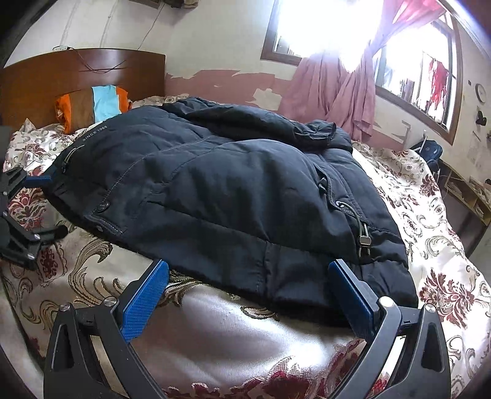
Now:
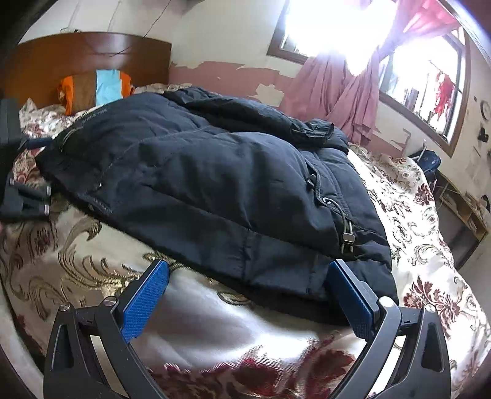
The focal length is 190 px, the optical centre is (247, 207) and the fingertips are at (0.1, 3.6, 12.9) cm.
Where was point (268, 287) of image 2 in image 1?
[291, 300]
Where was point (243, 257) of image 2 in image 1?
[263, 271]
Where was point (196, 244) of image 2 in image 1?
[214, 261]
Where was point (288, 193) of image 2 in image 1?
[302, 200]
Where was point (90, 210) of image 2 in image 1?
[99, 231]
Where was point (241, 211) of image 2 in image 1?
[256, 223]
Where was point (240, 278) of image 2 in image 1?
[262, 293]
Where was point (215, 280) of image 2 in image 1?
[237, 296]
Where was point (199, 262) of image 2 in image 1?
[218, 280]
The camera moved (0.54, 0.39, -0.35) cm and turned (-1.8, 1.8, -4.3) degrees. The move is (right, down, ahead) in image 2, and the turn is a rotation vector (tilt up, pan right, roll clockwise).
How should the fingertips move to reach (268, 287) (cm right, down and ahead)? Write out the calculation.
Same point in image 1: (291, 300)
Lens distortion: too large to triangulate
Depth by eye ≈ 11.8 cm
Right of the camera ≈ 1.4 cm
Down from the camera ≈ 5.3 cm
Offset = (right, down, depth) - fingertips = (1.4, 5.3, 11.8) - (0.1, 3.6, 12.9) = (1.3, 1.7, -1.1) cm
Between the fingers? maybe
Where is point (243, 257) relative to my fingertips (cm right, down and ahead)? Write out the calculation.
Same point in image 1: (263, 271)
Lens distortion: small
Without the rotation = (263, 271) rotated by (1.8, -1.8, 4.3) degrees = (252, 265)
Parallax in x = 252 - 243 = 9 px, too small to triangulate
Depth by eye ≈ 12.7 cm
Right of the camera = (x - centre x) × depth / focal length = (243 - 247) × 12.7 / 190 = -0.3 cm
Down from the camera = (y - centre y) × depth / focal length = (257 - 207) × 12.7 / 190 = 3.3 cm
Offset = (right, down, depth) - fingertips = (-0.3, 3.3, 12.7) - (0.1, 3.6, 12.9) = (-0.4, -0.3, -0.2) cm
Between the fingers? yes
